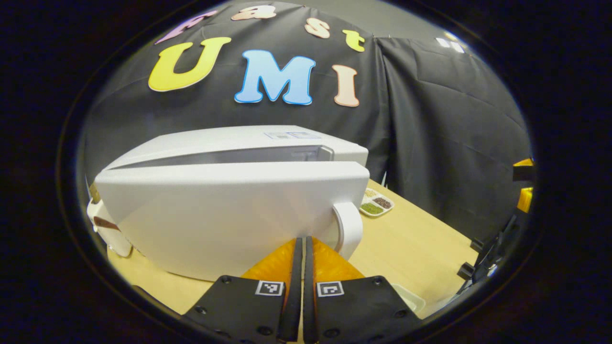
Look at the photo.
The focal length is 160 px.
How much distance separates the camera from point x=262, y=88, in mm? 526 mm
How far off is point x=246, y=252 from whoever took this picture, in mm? 129 mm
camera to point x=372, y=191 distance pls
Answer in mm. 599 mm
